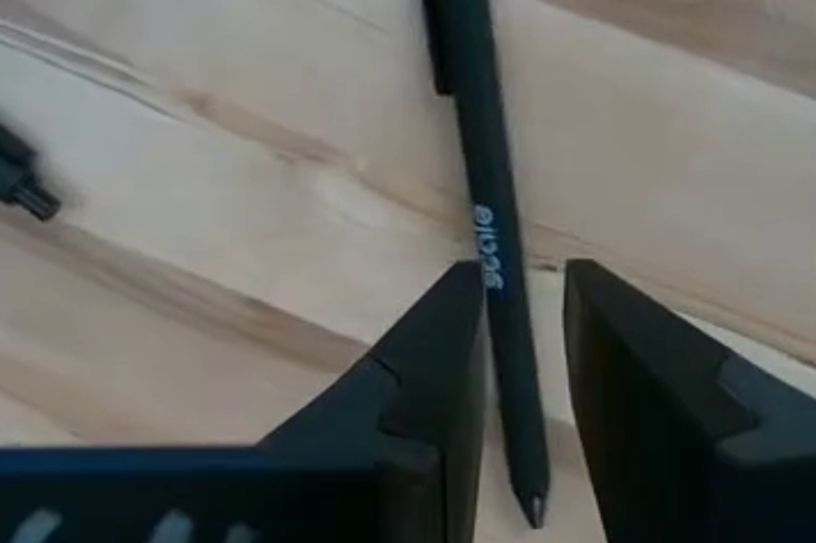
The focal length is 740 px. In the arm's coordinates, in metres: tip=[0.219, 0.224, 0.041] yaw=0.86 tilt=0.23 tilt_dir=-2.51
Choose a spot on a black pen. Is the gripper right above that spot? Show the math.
Black pen: at (482, 186)
Spot straight below the gripper: (568, 175)
Gap right in the picture ≈ -0.017 m
Gap up in the picture ≈ -0.002 m
Picture right, in the arm's axes = (cos(yaw), sin(yaw)) = (cos(0.86), sin(0.86)) = (0.652, 0.758)
Picture up, in the arm's axes = (-sin(yaw), cos(yaw)) = (-0.758, 0.652)
Move = gap right × picture right + gap up × picture up = -0.017 × (0.652, 0.758) + (-0.002) × (-0.758, 0.652) = (-0.010, -0.014) m
Goal = tip + move = (0.219, 0.224) + (-0.010, -0.014) = (0.209, 0.210) m
Distance to move = √((-0.010)² + (-0.014)²) = 0.017 m
Lined up (within 0.02 m)? 0.017 < 0.02, so yes
